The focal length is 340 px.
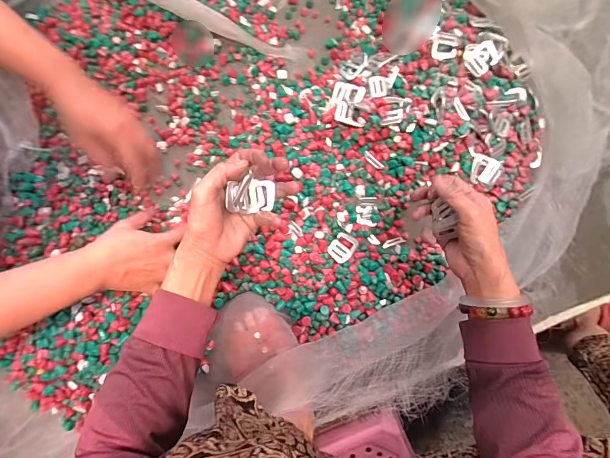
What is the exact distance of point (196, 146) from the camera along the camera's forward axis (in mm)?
530

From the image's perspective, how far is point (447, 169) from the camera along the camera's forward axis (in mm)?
496

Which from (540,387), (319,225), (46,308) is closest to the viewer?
(540,387)

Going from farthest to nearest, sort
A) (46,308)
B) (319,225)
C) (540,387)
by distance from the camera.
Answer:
1. (319,225)
2. (46,308)
3. (540,387)

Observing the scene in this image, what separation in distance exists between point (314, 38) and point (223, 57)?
150mm

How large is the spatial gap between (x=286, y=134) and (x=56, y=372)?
486 millimetres

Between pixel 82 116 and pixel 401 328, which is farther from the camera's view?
pixel 401 328

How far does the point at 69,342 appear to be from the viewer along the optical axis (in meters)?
0.48

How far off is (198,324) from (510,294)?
1.027 ft

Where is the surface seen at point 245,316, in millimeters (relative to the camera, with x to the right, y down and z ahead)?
(-87, 126, 486)

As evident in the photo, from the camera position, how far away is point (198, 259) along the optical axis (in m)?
0.34

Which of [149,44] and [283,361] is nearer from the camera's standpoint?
[283,361]

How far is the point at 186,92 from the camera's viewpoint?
1.750 ft

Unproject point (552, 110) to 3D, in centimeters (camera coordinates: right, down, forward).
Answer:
(35.9, -17.2, 48.8)

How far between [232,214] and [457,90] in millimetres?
368

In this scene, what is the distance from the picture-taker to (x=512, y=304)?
0.33 metres

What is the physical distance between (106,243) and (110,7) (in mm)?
395

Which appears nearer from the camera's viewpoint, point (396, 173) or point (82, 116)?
point (82, 116)

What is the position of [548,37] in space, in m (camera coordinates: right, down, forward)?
(0.339, -0.266, 0.468)

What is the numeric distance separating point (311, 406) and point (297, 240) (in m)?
0.21

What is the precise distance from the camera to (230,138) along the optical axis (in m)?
0.53

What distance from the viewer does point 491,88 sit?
48.6 centimetres

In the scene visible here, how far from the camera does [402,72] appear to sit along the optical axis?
49.9 centimetres
